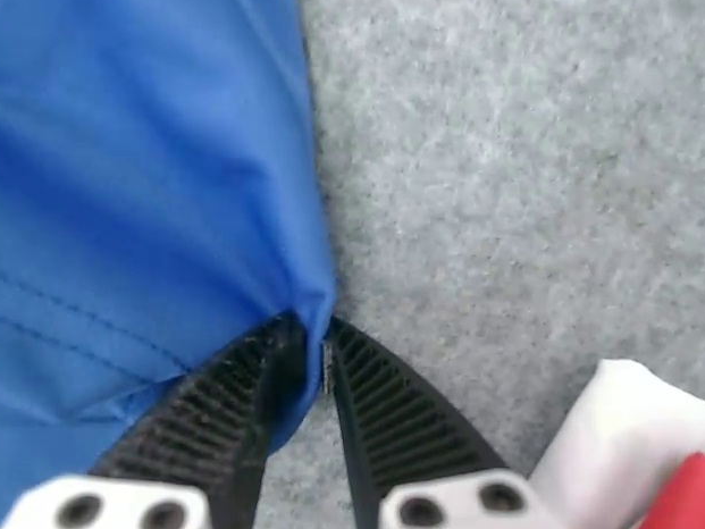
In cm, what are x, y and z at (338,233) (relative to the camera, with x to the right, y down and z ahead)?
(-0.3, -0.8, 12.6)

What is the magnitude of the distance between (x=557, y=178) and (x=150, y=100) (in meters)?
0.098

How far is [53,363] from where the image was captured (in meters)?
0.122

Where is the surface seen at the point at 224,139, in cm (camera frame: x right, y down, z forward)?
(-2.8, -2.8, 11.4)

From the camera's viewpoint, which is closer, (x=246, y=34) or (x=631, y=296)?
(x=246, y=34)

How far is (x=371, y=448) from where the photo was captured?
0.296 ft

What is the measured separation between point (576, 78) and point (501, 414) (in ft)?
0.280

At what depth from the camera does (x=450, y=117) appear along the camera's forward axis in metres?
0.123

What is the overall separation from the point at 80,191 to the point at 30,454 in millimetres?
65

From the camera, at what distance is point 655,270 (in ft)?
0.439

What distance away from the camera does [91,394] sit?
0.404ft

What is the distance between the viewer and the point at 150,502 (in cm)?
7.4

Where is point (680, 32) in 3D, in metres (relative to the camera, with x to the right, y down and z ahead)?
(0.078, -0.055, 0.124)

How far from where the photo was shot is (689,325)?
13.7cm

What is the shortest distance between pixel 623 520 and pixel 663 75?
109mm

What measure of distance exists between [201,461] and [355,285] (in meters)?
0.057

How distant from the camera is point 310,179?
0.117m

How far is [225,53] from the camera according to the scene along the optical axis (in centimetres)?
10.9

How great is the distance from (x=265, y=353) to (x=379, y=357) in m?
0.025
